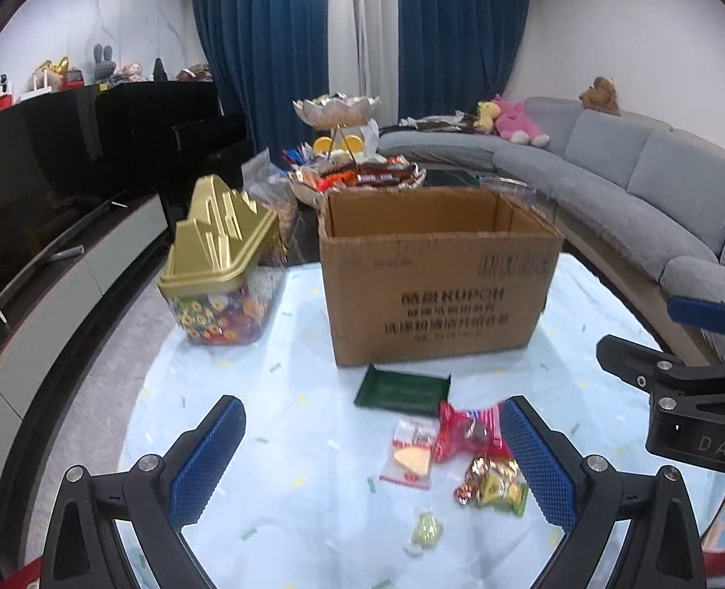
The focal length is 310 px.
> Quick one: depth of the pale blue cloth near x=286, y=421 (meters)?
0.277
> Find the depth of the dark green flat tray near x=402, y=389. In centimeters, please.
29.4
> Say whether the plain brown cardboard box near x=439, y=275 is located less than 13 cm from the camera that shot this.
no
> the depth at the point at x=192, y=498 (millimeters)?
61
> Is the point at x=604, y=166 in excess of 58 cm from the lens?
yes
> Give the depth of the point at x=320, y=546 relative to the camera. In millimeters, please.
177
